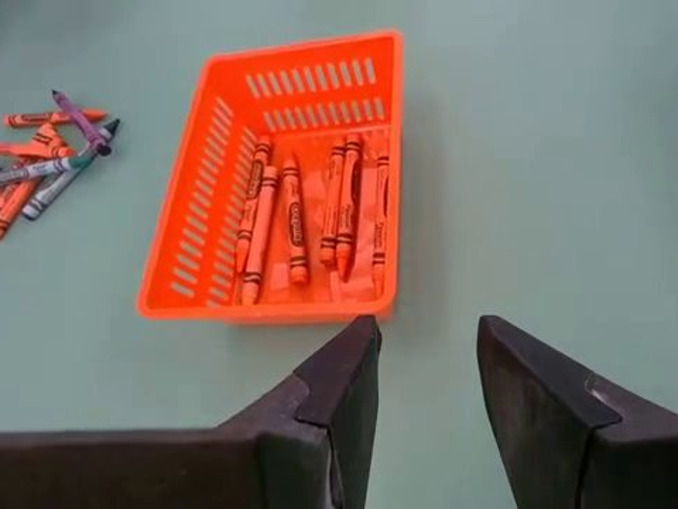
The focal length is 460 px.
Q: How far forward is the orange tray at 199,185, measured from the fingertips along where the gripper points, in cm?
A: Looks like 15 centimeters.
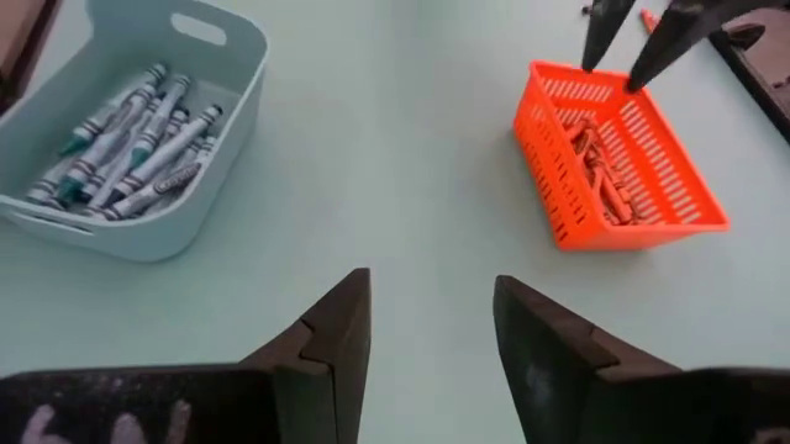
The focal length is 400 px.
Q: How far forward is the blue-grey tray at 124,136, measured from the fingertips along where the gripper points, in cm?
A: Looks like 13 centimeters.
